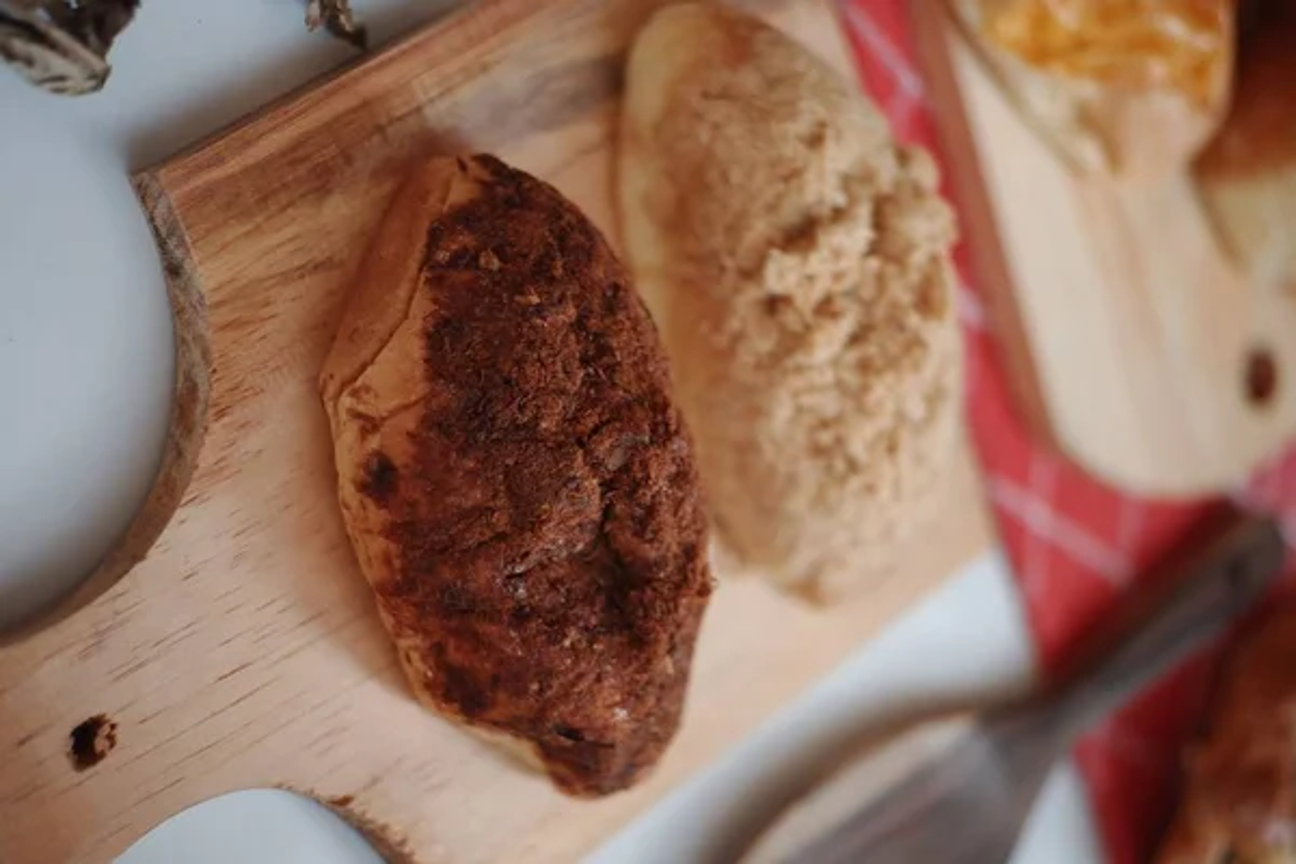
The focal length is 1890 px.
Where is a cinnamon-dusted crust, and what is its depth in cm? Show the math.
Pixel: (519, 476)
Opposite edges: (441, 160), (597, 791)
Span in the image = √((597 - 441)² + (791 - 160)²) = 650 px
Actual span ≈ 11.2 cm
Depth = focal length × actual span / span in the image = 1890 × 11.2 / 650 = 32.6 cm
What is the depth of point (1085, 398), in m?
0.44
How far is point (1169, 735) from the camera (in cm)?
49.3
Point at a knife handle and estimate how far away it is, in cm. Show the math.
Pixel: (1161, 625)
Opposite edges: (992, 726), (1277, 528)
Span in the image = √((1277 - 992)² + (726 - 528)²) = 347 px
Actual span ≈ 8.6 cm
Depth = focal length × actual span / span in the image = 1890 × 8.6 / 347 = 46.8 cm
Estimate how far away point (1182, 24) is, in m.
0.42
